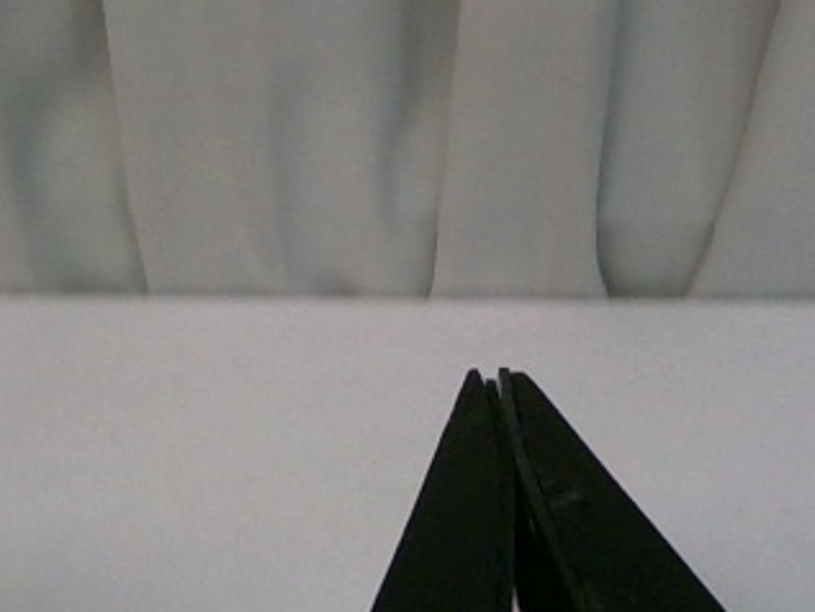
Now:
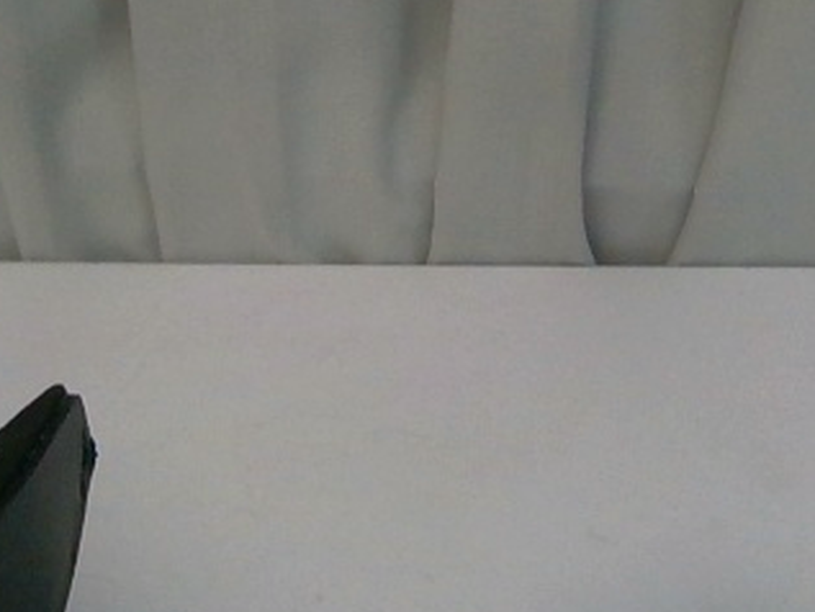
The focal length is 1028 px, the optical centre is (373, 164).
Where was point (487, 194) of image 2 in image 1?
[494, 226]
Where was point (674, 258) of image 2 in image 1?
[693, 291]
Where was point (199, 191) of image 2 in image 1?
[186, 223]
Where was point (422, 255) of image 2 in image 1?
[425, 288]
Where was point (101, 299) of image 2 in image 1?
[83, 337]
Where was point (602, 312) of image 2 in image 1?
[617, 351]
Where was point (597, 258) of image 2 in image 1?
[611, 291]
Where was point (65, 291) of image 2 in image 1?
[45, 328]
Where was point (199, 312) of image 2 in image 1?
[187, 352]
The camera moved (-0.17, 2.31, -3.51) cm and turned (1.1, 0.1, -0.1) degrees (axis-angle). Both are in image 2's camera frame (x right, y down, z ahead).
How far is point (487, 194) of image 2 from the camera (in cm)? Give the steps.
Match in image 1: (494, 226)
Lens distortion: small
With the camera's turn undone = (494, 226) rotated by (-1.1, -0.1, 0.1) degrees = (492, 246)
Shift in y = 246 - 194 = 52 px
Pixels from centre = 246 - 164 = 82 px
Depth = (focal length * move down - pixels from centre * move ahead) / shift = (1028 * 2.31 - 82 * (-3.51)) / 52 = (2374.68 - (-287.82)) / 52 = 2662.5 / 52 = 51.2 cm
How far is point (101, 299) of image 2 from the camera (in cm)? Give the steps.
Match in image 1: (83, 337)
Lens distortion: small
With the camera's turn undone = (83, 337) rotated by (-1.1, -0.1, 0.1) degrees = (80, 357)
Shift in y = 357 - 299 = 58 px
Pixels from centre = 357 - 164 = 193 px
Depth = (focal length * move down - pixels from centre * move ahead) / shift = (1028 * 2.31 - 193 * (-3.51)) / 58 = (2374.68 - (-677.43)) / 58 = 3052.11 / 58 = 52.6 cm
